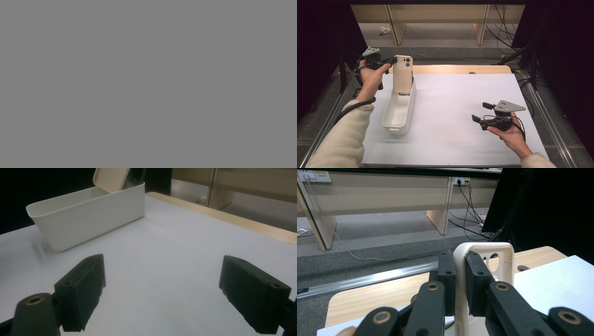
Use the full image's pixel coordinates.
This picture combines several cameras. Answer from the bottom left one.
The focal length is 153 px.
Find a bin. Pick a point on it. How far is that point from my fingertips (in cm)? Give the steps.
Where the fingertips would meet: pixel (160, 260), depth ≈ 11.2 cm
Bin: pixel (87, 217), depth ≈ 34.3 cm
Forward = object depth - fingertip depth = 34.3 - 11.2 = 23.1 cm
Right of the fingertips ≈ -14.7 cm
Down from the fingertips ≈ -8.5 cm
Distance = sqrt(forward^2 + right^2 + down^2) = sqrt(23.1^2 + (-14.7)^2 + (-8.5)^2) = 28.7 cm
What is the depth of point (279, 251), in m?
0.303
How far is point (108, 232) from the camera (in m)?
0.401
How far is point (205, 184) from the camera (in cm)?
173.7
